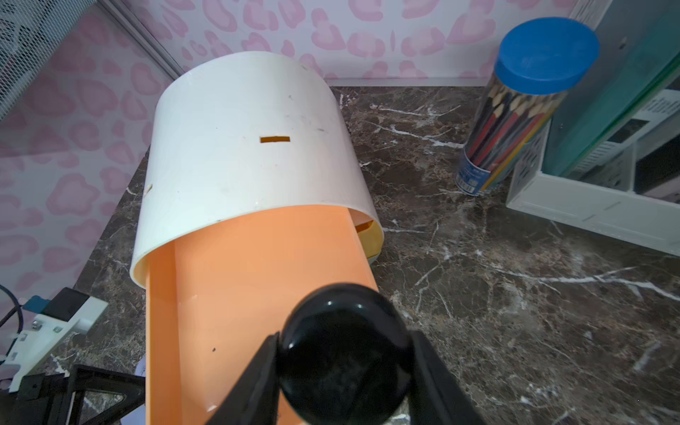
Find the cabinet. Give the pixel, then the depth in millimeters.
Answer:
(243,140), 180 millimeters

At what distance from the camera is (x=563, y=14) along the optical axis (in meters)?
0.364

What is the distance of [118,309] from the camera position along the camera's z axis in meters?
0.461

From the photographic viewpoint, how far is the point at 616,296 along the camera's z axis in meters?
0.290

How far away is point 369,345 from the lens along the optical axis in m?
0.073

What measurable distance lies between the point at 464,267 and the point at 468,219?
69 mm

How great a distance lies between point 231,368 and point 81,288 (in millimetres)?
547

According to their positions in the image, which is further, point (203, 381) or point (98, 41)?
point (98, 41)

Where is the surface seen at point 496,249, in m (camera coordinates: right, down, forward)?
(0.226, 0.048, 0.339)

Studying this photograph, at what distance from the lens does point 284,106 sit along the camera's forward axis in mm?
201

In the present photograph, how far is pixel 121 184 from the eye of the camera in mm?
603

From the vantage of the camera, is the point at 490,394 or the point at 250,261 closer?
the point at 250,261

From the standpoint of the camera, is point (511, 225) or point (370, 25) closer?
point (511, 225)

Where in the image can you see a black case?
[342,352]

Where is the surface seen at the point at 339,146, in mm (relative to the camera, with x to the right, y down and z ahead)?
(2, -57, 215)

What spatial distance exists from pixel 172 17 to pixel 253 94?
537mm

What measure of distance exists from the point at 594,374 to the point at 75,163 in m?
0.944

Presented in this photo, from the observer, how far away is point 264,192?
16.0cm

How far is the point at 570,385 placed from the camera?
0.899ft
